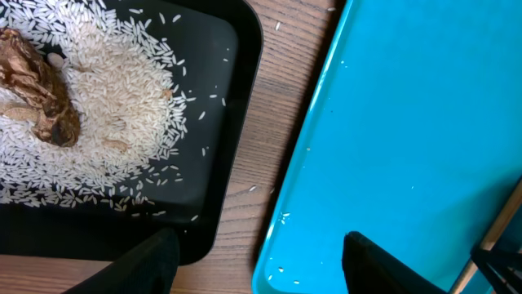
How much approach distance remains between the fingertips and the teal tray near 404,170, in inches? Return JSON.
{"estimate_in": 5.7}

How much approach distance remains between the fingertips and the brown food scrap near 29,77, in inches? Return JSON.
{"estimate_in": 3.2}

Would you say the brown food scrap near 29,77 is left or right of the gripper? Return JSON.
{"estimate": "left"}

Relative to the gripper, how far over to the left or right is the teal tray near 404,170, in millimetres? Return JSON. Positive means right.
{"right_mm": 137}

